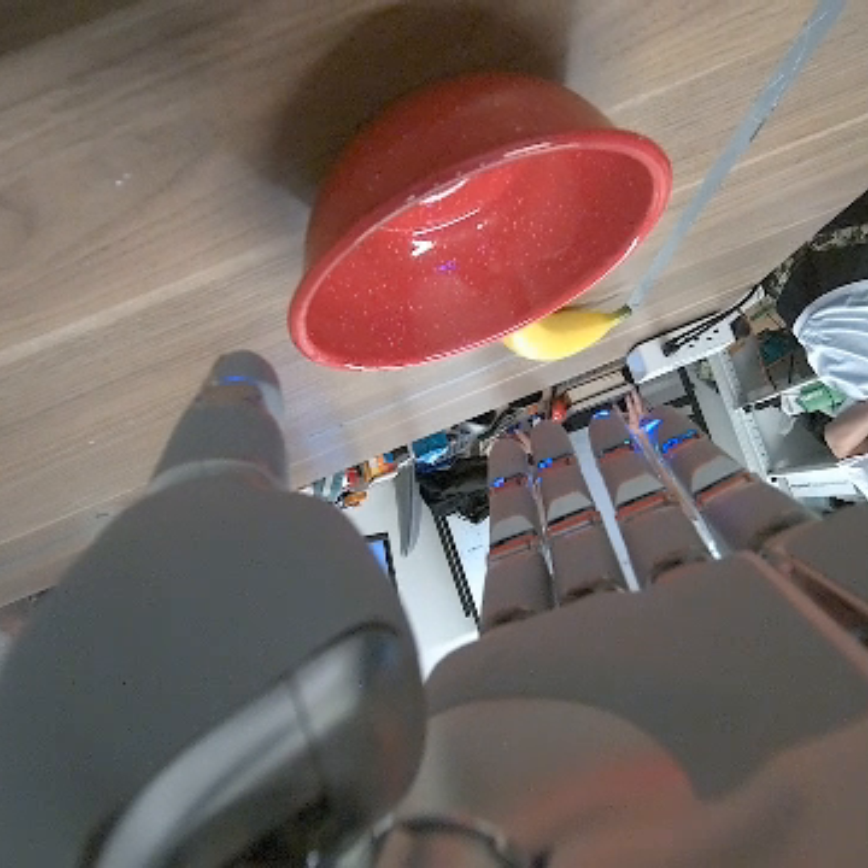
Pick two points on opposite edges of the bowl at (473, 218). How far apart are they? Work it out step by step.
Actual span ~ 11.8 cm
Opposite edges: (292, 299), (628, 131)
Apparent span = sqrt((628 - 292)**2 + (299 - 131)**2) = 376 px
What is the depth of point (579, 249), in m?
0.269
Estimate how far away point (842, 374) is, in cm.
141.2
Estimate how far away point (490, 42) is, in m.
0.184
